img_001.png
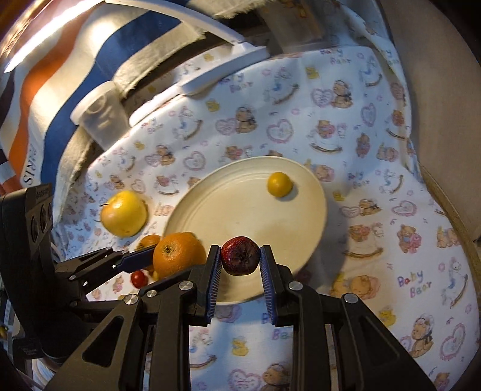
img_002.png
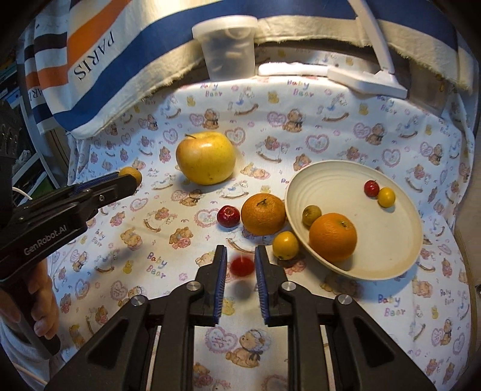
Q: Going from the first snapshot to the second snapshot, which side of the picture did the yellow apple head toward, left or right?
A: right
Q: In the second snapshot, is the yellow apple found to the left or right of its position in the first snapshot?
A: right
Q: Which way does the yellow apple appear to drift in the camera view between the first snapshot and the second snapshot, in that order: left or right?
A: right
